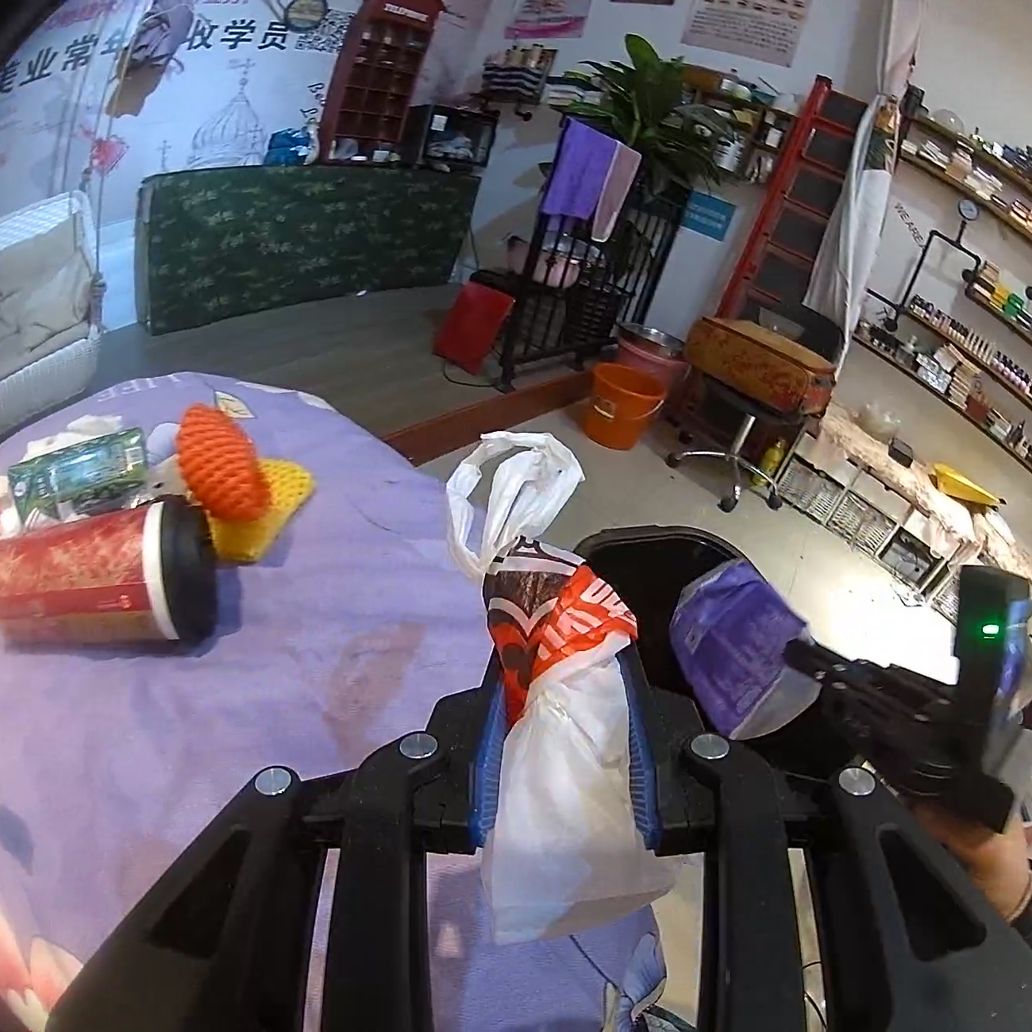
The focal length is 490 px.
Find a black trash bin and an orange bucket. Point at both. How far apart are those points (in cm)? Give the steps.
Black trash bin: pixel (638, 556), depth ≈ 46.7 cm
Orange bucket: pixel (622, 406), depth ≈ 172.7 cm
Difference in the image plane ≈ 50.2 cm
Depth difference = 172.7 - 46.7 = 126.0 cm
Distance = sqrt(difference in the image plane^2 + depth difference^2) = sqrt(50.2^2 + 126.0^2) = 135.6 cm
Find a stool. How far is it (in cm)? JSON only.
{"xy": [733, 454], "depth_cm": 183.4}
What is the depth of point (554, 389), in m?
1.869
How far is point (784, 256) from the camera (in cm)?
164.3
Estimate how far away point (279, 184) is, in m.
1.459
